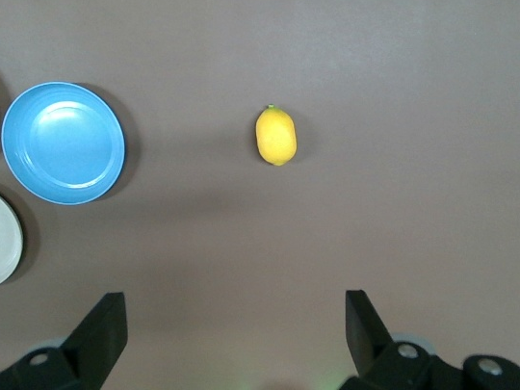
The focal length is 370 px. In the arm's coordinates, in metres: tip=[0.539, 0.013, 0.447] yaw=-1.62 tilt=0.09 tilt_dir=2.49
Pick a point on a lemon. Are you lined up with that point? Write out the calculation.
Lemon: pixel (276, 143)
Going straight down, the gripper lands at: (264, 150)
Error right in the image: about 0.018 m
Error up in the image: about 0.011 m
Image right, in the arm's axes = (cos(yaw), sin(yaw)) = (cos(-1.62), sin(-1.62)) = (-0.049, -0.999)
Image up, in the arm's axes = (-sin(yaw), cos(yaw)) = (0.999, -0.049)
Move = error right * image right + error up * image up = 0.018 * (-0.049, -0.999) + 0.011 * (0.999, -0.049) = (0.010, -0.019) m
Target = tip + move = (0.539, 0.013) + (0.010, -0.019) = (0.549, -0.006) m
Length of the move = sqrt(0.010^2 + (-0.019)^2) = 0.021 m
Lined up (within 0.02 m)? 0.021 >= 0.02, so no
